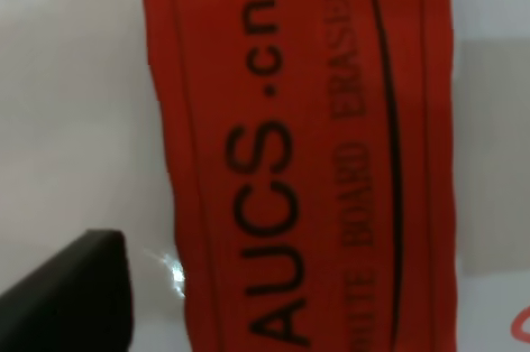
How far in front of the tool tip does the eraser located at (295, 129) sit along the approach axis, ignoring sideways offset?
0.4 in
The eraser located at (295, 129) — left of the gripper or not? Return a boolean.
True
